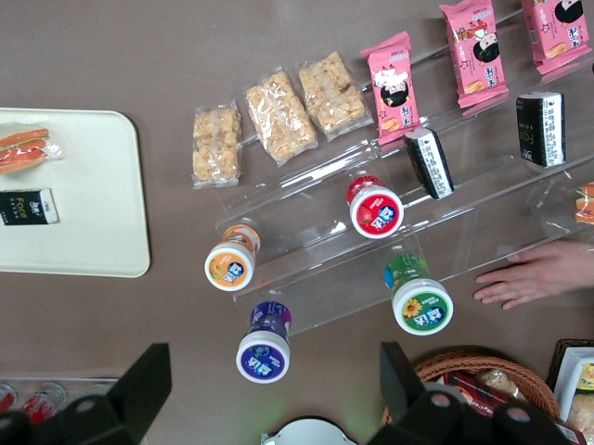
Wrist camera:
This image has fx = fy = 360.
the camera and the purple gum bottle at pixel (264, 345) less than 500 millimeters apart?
yes
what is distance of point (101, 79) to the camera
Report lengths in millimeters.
505
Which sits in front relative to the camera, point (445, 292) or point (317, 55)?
point (445, 292)
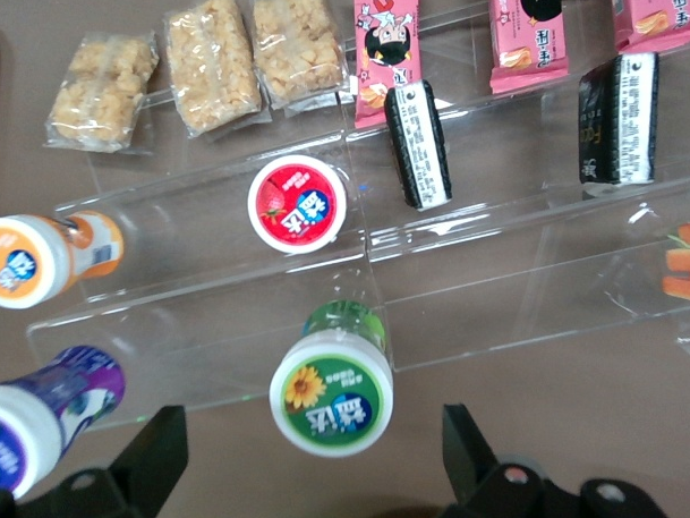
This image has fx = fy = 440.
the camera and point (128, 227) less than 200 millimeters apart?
no
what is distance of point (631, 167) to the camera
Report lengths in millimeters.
252
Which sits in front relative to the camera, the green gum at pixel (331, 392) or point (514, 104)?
green gum at pixel (331, 392)
